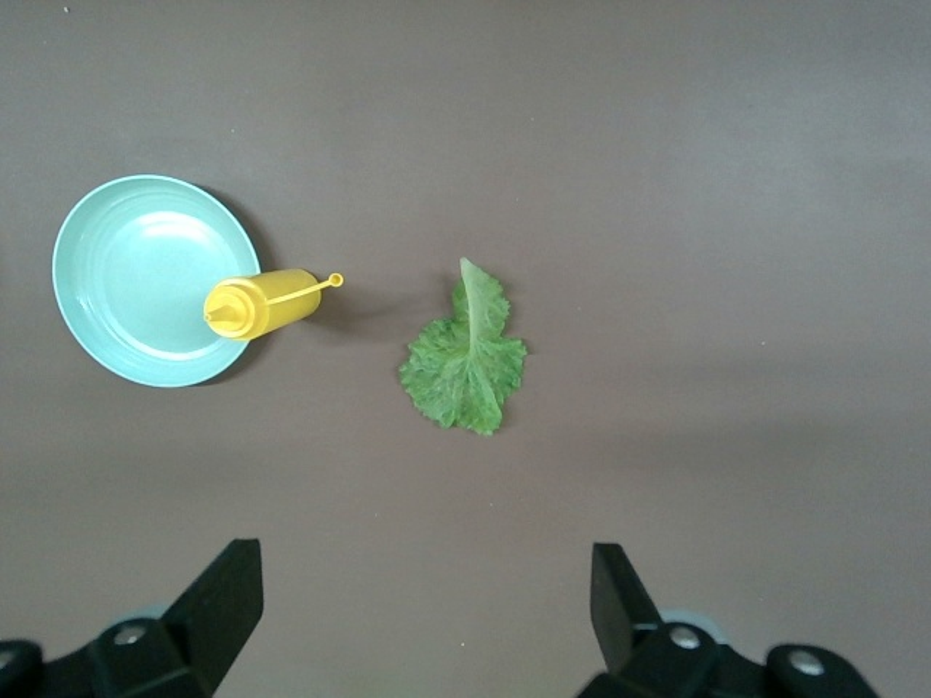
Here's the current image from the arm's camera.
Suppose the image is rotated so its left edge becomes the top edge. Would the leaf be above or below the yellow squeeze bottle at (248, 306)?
Below.
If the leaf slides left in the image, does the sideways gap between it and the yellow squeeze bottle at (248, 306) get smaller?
Yes.
